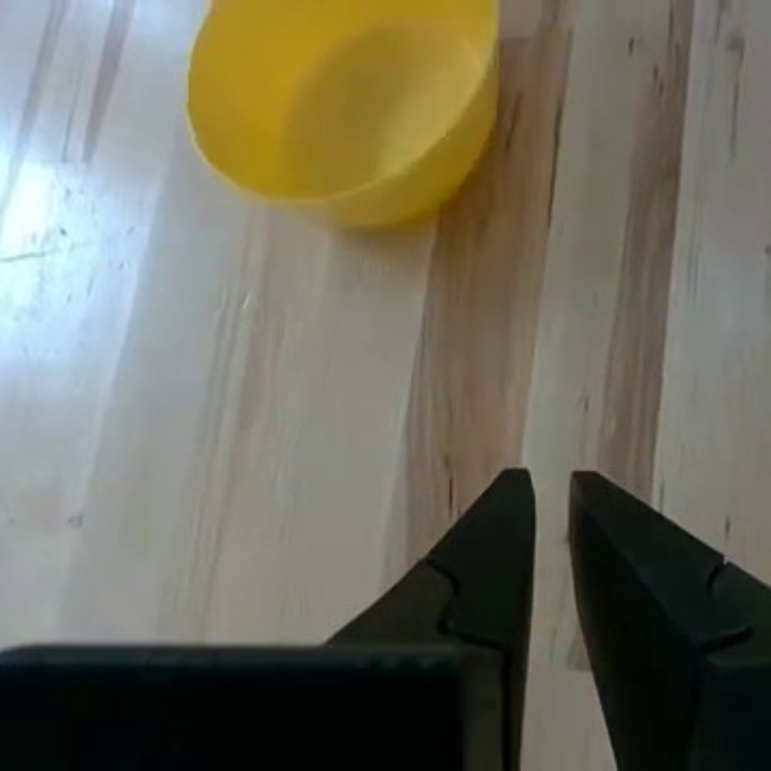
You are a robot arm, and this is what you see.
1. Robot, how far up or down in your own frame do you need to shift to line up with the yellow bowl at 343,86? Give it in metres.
Up by 0.078 meters
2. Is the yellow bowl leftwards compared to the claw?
Yes
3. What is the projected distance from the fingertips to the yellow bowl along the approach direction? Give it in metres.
Approximately 0.223 meters
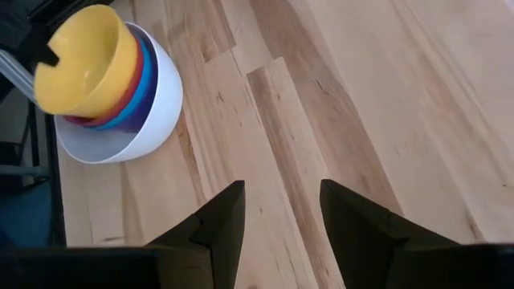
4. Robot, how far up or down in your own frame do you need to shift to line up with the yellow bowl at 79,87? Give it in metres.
Up by 0.016 meters
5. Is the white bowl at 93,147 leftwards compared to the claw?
Yes
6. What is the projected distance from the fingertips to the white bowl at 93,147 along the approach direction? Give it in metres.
Approximately 0.174 meters
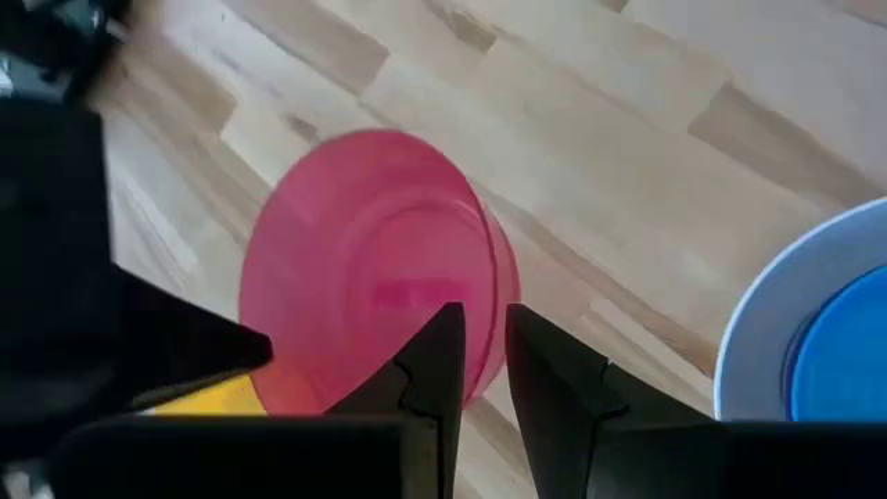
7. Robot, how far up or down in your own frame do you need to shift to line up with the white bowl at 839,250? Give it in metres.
Up by 0.002 meters
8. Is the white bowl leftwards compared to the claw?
No
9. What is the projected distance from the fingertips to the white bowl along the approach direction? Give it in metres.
Approximately 0.056 meters
